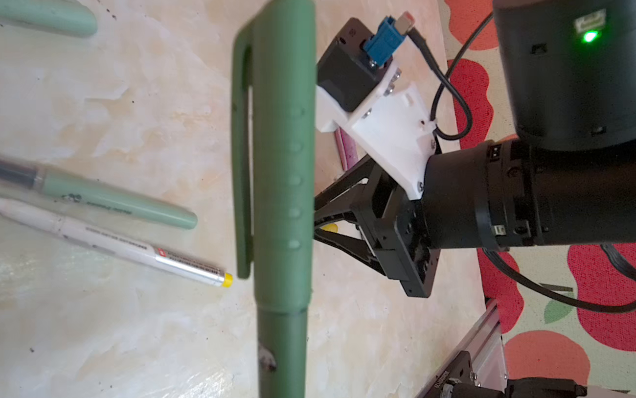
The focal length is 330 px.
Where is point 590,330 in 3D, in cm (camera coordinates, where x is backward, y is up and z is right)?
(-60.3, -21.3, 45.7)

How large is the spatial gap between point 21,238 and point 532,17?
22.5cm

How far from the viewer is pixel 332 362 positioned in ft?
0.93

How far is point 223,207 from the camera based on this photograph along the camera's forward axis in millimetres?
222

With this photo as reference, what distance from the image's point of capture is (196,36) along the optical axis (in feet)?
0.75

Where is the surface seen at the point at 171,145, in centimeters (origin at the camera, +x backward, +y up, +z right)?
(-20.0, 3.1, -9.3)

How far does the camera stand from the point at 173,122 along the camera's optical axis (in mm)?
203

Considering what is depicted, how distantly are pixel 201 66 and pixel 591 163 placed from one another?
0.22 meters

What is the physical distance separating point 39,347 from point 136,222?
0.232ft

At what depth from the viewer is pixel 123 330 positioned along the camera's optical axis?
159mm

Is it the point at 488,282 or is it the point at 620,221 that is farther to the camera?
the point at 488,282

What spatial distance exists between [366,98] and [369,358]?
0.24 metres

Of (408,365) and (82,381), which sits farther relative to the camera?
(408,365)

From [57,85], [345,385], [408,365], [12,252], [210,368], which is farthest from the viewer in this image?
[408,365]

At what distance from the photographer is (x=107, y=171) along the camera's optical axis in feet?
0.55

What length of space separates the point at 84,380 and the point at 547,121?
0.24m

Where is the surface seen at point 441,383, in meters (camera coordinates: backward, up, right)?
(-0.429, -0.224, 0.156)

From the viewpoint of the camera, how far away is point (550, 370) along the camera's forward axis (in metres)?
0.64

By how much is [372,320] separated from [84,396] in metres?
0.26

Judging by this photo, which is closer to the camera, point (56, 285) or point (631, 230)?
point (56, 285)

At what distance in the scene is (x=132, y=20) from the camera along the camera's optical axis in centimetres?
19.4

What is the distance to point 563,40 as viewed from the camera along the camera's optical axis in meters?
0.13

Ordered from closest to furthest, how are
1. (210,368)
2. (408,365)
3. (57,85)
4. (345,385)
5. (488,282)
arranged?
1. (57,85)
2. (210,368)
3. (345,385)
4. (408,365)
5. (488,282)
